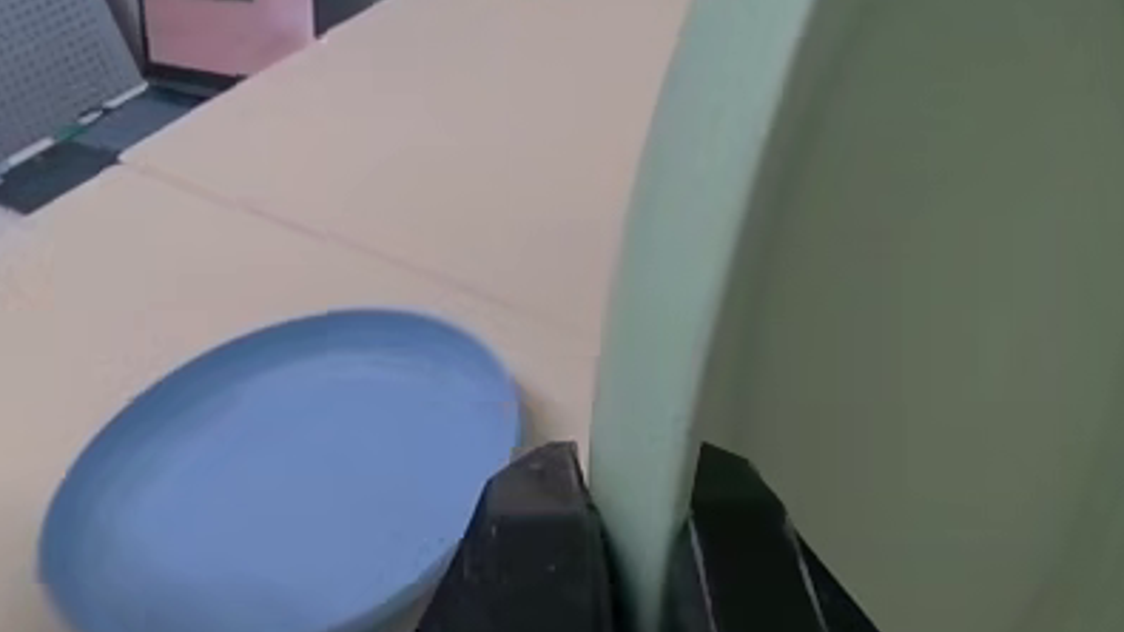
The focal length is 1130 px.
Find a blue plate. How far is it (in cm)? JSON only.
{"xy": [277, 496], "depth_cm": 43.2}
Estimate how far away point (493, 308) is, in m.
0.499
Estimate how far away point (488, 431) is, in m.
0.423
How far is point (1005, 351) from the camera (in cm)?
14.7
